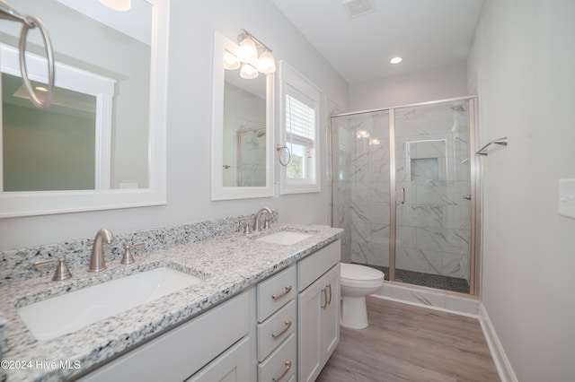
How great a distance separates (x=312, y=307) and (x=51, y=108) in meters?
1.34

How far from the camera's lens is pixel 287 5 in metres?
1.96

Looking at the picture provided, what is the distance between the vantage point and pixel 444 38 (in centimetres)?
240

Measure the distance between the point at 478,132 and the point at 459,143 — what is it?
0.92 ft

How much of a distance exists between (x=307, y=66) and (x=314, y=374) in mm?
2430

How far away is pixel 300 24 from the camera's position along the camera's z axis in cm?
219

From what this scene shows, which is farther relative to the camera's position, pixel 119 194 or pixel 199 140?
pixel 199 140

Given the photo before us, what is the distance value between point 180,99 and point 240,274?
905mm

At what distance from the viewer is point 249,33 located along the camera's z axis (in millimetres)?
1638

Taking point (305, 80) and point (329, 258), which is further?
point (305, 80)

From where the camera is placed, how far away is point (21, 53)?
641 millimetres

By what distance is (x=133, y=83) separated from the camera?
1036mm

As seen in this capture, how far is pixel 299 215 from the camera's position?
7.30ft

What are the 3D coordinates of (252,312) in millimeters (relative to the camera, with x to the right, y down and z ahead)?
(-124, 425, 868)

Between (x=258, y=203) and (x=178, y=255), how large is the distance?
0.77 m

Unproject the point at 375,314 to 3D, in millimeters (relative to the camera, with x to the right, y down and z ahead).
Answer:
(784, 1106, 2225)

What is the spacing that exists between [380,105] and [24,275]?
3572 mm

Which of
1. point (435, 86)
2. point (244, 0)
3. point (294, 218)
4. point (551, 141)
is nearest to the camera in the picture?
point (551, 141)

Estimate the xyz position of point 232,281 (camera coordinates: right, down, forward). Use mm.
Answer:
(-168, 274, 754)

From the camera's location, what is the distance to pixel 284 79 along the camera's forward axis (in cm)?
198

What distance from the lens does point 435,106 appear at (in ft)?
8.80

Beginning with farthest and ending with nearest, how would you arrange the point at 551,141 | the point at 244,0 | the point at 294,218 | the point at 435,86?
the point at 435,86 > the point at 294,218 > the point at 244,0 > the point at 551,141

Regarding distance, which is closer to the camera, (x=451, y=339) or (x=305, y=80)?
(x=451, y=339)
